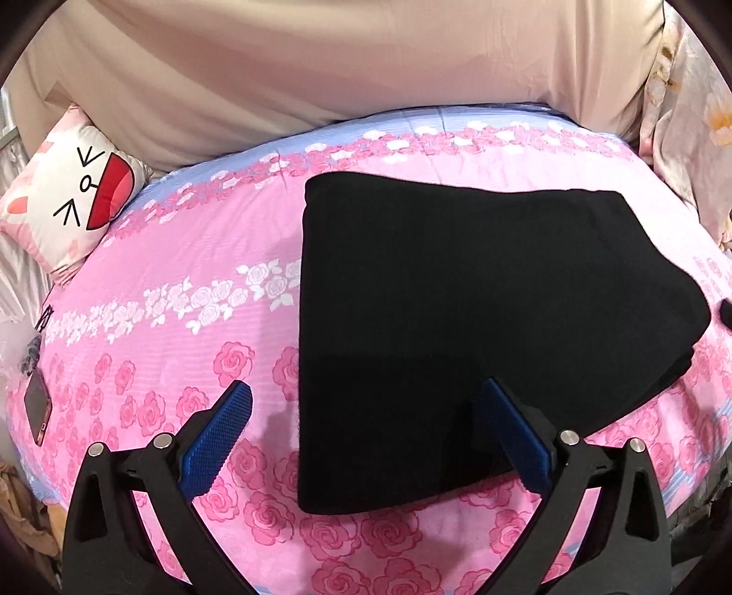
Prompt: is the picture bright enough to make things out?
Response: yes, it's bright and clear

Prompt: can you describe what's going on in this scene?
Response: a black piece of fabric is laid out on a bed with a pink floral cover, with one side folded or bunched up. two gripper fingers with blue pads reach in from the bottom. there's a cushion with a cartoon face on the left and beige fabric hanging behind the bed.

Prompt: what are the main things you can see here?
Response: black cloth, floral bedspread, cartoon-face cushion, phone, beige fabric, gripper fingers

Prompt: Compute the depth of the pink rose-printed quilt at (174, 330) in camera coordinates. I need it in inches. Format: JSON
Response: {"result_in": 8.7}

